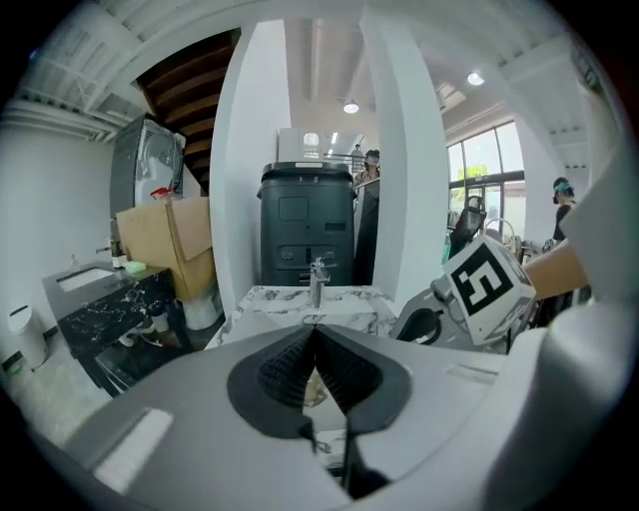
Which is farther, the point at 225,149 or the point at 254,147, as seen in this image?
the point at 254,147

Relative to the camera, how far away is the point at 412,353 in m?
0.06

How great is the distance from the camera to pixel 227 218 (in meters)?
0.70

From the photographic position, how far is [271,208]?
2.554 feet

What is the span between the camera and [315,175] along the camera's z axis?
29.09 inches

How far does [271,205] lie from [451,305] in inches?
32.41

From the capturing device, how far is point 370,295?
50.7 centimetres

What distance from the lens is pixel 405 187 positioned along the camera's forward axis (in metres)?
0.48

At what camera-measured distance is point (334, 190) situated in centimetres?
77.9

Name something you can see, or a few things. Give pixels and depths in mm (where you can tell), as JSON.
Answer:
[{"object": "dark bin", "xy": [306, 225], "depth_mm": 791}, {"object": "cardboard box", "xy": [165, 246]}]

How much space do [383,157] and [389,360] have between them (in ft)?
2.65

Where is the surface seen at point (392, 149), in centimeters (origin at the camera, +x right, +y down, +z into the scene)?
(32.5, -44.1, 52.4)

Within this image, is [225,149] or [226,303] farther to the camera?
[226,303]

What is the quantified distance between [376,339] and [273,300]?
0.48 m

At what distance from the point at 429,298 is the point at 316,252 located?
0.68 m

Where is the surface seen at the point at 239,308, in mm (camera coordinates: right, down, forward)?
(-209, 152, 369)

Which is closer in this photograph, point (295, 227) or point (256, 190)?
point (295, 227)

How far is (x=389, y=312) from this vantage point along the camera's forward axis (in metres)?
0.38
